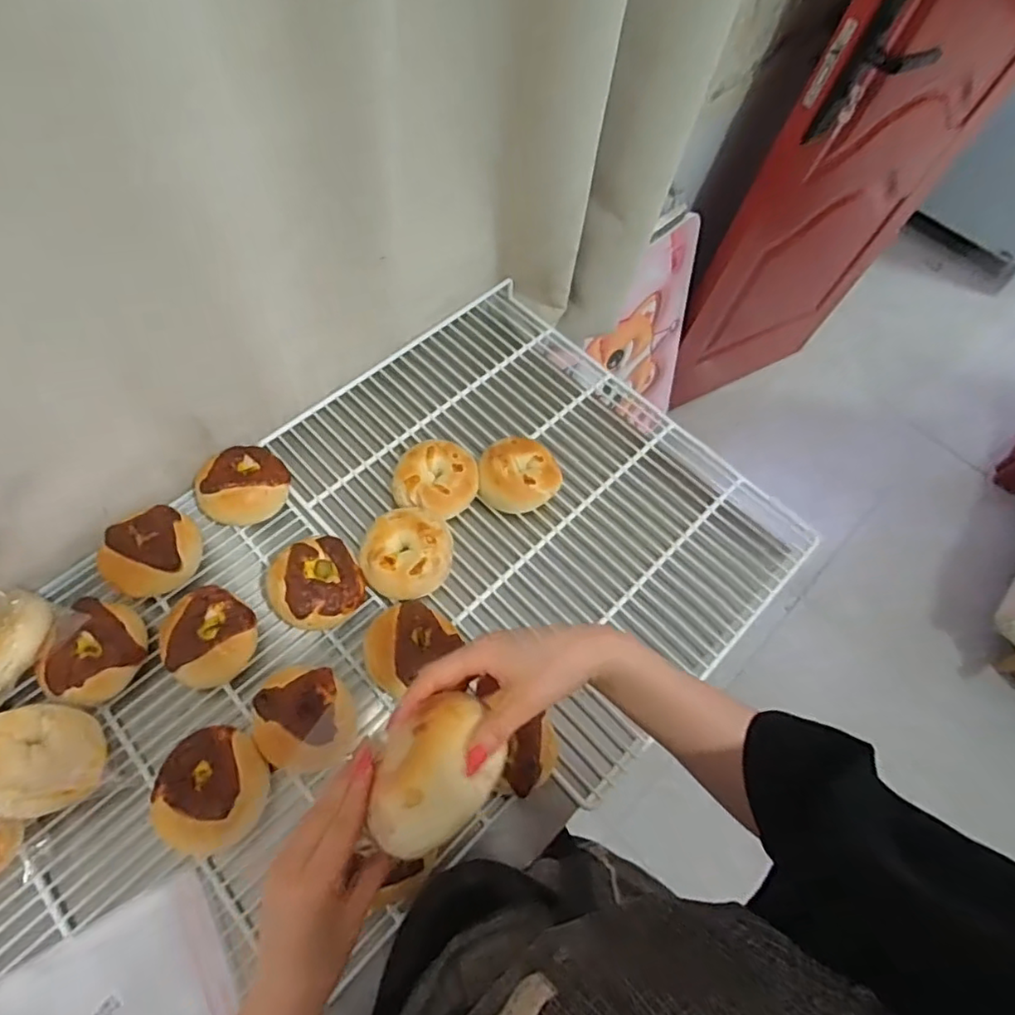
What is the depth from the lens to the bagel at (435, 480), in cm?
79.9
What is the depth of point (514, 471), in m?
0.778
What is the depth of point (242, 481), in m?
0.741
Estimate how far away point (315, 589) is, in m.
0.682
